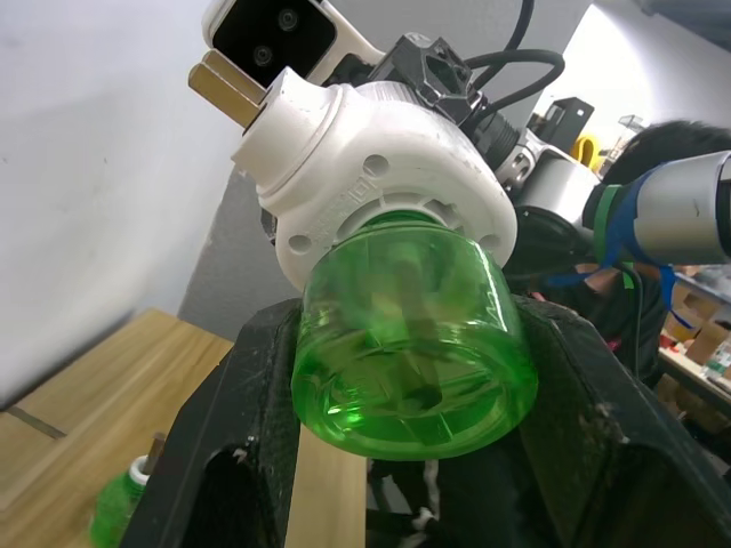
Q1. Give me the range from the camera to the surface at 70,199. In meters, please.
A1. Depth: 0.316 meters.

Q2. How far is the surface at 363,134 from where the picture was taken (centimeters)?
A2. Roughly 9.7 centimeters.

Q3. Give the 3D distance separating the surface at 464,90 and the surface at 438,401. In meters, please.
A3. Estimated: 0.115 meters.

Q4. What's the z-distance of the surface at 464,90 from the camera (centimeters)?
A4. About 15.4 centimeters from the camera.

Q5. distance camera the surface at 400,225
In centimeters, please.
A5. Approximately 8.8 centimeters.

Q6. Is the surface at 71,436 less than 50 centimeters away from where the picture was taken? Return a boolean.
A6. True

